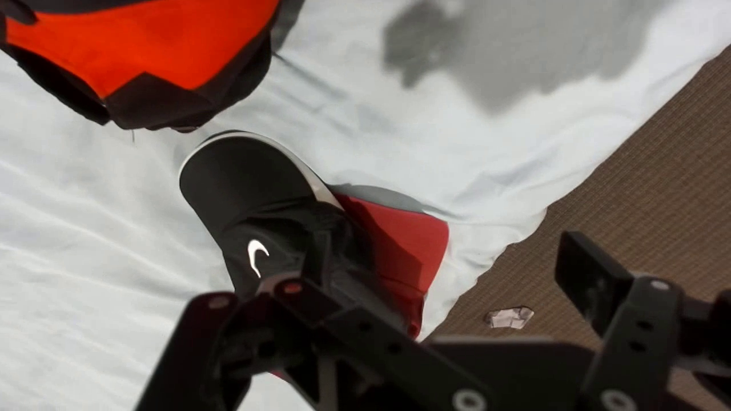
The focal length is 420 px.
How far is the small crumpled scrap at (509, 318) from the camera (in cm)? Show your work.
Real size: about 17.1 cm
Opposite edges: (486, 323), (532, 315)
Size in the image = sqrt((532 - 486)^2 + (323 - 315)^2) = 47 px
Distance = focal length * real size / size in the image = 420 * 17.1 / 47 = 152.8 cm
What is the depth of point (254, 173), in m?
0.342
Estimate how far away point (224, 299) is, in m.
0.109
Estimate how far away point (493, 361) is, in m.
0.090
